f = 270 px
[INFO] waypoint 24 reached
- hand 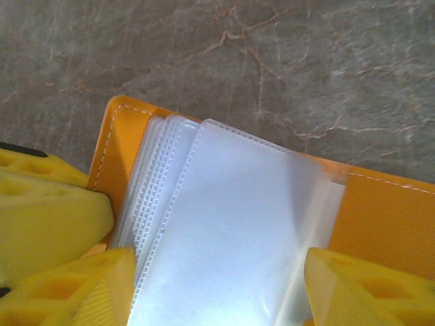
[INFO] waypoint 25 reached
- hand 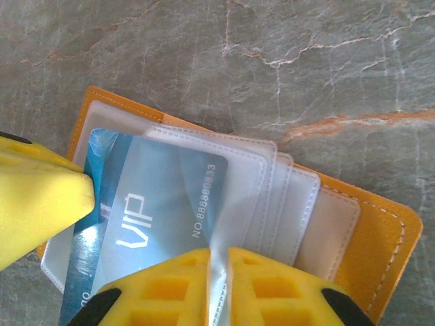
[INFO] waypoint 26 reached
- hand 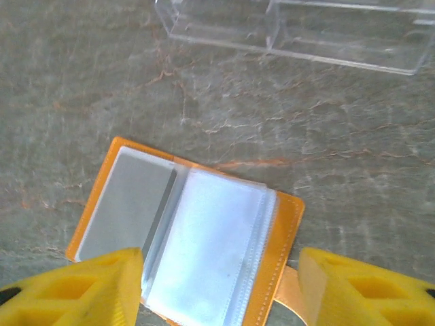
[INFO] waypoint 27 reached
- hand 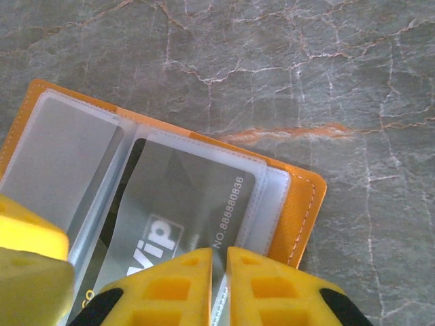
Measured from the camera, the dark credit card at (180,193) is 10.3 centimeters away.
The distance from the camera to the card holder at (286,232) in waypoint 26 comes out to 16.3 centimeters.
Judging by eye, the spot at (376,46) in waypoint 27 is 10.1 centimeters from the camera.
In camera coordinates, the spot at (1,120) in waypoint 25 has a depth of 21.8 centimeters.
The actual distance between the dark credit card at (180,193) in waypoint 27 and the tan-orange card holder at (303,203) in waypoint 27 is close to 4.6 centimeters.
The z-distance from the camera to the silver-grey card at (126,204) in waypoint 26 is 20.2 centimeters.
